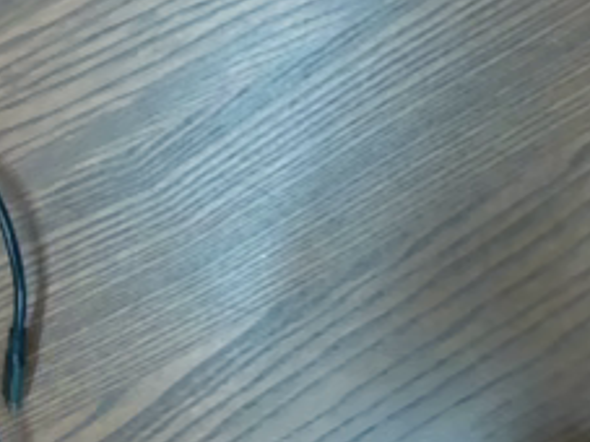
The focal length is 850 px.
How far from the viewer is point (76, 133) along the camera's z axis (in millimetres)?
370

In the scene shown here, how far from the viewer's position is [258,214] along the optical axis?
368mm

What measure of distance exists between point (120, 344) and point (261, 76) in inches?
5.22

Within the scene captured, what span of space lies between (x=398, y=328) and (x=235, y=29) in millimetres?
147

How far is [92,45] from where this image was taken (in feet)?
1.203

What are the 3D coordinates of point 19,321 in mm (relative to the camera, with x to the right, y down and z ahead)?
(-121, 43, 375)

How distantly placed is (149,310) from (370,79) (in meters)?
0.139

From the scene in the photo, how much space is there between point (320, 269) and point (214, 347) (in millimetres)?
58

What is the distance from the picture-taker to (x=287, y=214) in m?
0.367

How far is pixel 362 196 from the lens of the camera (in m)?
0.365

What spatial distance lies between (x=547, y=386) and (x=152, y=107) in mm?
208

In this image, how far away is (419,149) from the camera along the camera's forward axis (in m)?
0.362

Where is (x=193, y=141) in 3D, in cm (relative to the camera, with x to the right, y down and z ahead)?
(-4.4, -3.5, 36.7)

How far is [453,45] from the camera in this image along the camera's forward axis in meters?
0.357

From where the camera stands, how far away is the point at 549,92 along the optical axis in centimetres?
35.6

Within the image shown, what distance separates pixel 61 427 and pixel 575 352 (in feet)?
0.744

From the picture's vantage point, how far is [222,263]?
0.371 meters

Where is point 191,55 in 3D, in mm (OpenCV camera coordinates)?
(-45, -72, 364)
